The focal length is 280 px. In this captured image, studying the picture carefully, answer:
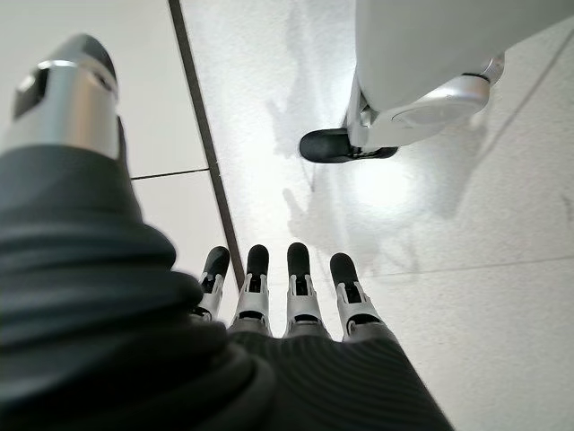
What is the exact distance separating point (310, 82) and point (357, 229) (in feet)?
0.972

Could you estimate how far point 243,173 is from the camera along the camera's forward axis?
0.609 metres

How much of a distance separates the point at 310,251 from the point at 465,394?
376 mm

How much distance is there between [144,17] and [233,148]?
0.264 meters

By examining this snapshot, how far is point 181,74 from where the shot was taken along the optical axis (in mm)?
489

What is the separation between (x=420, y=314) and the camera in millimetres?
542

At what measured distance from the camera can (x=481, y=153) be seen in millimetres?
483

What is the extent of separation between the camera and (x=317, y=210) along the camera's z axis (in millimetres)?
571

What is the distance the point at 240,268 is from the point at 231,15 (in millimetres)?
514

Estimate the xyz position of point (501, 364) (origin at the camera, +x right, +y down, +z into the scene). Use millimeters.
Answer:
(410, 286, 509)

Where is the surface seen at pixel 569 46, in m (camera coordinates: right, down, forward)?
(0.455, -0.234, 0.432)

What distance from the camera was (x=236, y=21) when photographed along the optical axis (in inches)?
22.22

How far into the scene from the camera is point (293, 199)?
1.915 feet

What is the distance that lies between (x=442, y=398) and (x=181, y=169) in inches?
25.33

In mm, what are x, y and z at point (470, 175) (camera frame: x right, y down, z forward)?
(343, -43, 489)

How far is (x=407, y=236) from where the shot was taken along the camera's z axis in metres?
0.528

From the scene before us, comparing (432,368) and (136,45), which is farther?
(432,368)

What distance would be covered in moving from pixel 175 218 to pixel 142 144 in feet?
0.378

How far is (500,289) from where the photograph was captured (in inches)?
19.53
